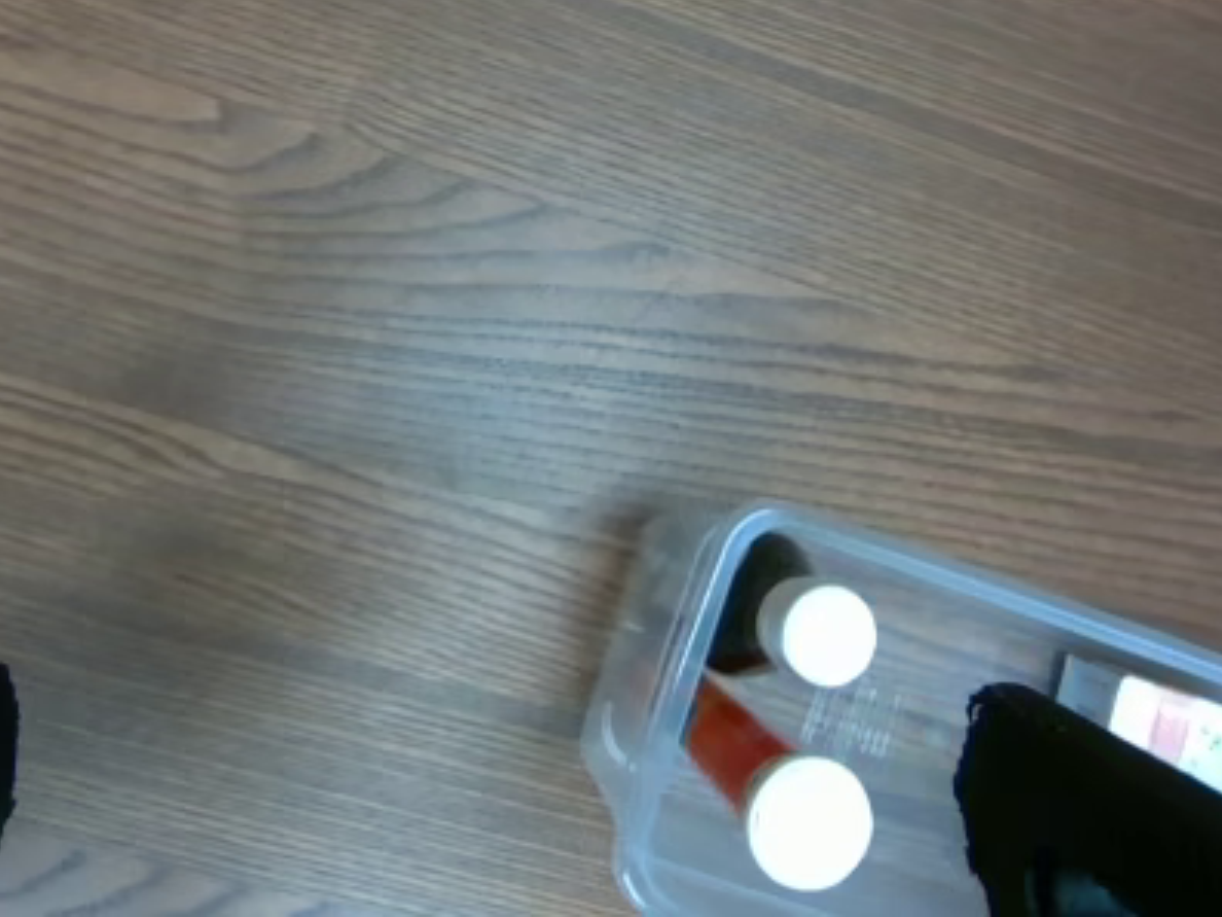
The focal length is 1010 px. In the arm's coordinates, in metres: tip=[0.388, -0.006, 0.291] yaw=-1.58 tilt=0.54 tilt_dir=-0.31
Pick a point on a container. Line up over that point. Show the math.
Container: pixel (970, 628)
Where the gripper would land: (348, 496)
Gap right in the picture ≈ 0.266 m
Gap up in the picture ≈ -0.058 m
Picture right, in the arm's axes = (cos(yaw), sin(yaw)) = (cos(-1.58), sin(-1.58)) = (-0.009, -1.000)
Picture up, in the arm's axes = (-sin(yaw), cos(yaw)) = (1.000, -0.009)
Move = gap right × picture right + gap up × picture up = 0.266 × (-0.009, -1.000) + (-0.058) × (1.000, -0.009) = (-0.060, -0.265) m
Target = tip + move = (0.388, -0.006) + (-0.060, -0.265) = (0.328, -0.271) m
Length of the move = √((-0.060)² + (-0.265)²) = 0.272 m
Lined up to begin with (within 0.02 m)? 0.272 ≥ 0.02, so no
